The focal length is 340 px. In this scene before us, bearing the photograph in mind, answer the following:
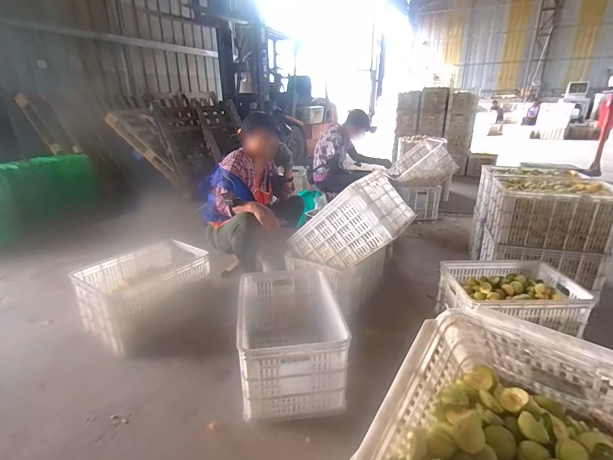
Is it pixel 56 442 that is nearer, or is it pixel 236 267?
pixel 56 442

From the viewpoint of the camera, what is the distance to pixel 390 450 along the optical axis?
555 millimetres

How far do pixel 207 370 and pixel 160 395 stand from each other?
0.175 meters

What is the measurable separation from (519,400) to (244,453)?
2.749 ft

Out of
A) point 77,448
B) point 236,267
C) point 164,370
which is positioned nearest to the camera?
point 77,448

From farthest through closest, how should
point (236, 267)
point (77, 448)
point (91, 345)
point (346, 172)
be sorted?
point (346, 172) → point (236, 267) → point (91, 345) → point (77, 448)

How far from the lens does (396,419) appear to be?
542 millimetres

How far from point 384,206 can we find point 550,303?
73.5 centimetres

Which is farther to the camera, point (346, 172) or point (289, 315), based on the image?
point (346, 172)

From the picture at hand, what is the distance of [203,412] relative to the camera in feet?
3.787

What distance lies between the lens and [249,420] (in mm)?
1115

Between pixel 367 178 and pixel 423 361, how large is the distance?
1.051 metres

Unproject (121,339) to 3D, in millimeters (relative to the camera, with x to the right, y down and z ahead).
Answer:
(-764, 454, 1393)

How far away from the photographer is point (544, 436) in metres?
0.528

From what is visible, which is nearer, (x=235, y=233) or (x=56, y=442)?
(x=56, y=442)

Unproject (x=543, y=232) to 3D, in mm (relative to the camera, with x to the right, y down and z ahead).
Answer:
(1144, 13, 1627)

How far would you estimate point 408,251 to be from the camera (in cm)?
230.2

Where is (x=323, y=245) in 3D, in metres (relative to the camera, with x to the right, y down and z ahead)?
(0.082, 0.071, 1.578)

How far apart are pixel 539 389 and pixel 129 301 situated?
142.6cm

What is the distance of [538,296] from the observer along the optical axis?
1.426 m

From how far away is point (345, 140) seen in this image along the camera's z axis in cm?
274.2

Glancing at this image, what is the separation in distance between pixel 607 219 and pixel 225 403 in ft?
5.921

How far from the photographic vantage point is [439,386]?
64.5 cm
